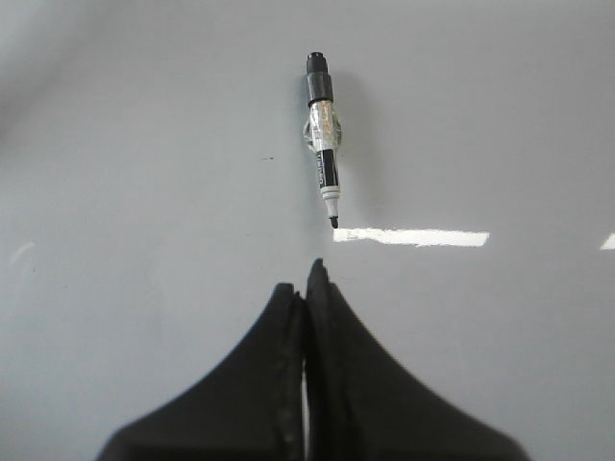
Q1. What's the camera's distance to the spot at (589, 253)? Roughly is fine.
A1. Roughly 14 inches

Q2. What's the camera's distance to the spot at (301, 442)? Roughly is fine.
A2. Roughly 3 inches

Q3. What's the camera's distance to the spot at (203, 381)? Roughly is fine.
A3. Roughly 3 inches

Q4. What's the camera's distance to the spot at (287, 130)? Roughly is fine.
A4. Roughly 15 inches

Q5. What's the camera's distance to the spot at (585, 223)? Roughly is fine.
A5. Roughly 14 inches

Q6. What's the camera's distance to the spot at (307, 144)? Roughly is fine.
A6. Roughly 14 inches

